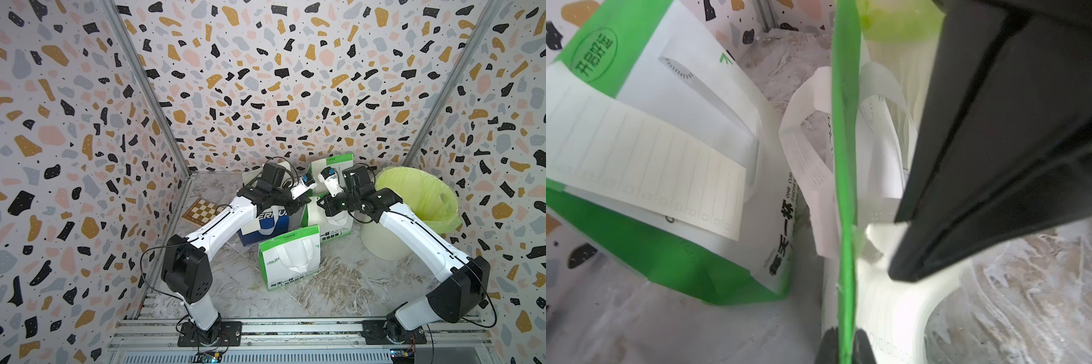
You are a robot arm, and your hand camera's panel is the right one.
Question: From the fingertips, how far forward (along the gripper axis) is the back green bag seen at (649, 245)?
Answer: 10.9 centimeters

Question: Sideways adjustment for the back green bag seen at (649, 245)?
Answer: 15.2 centimeters to the left

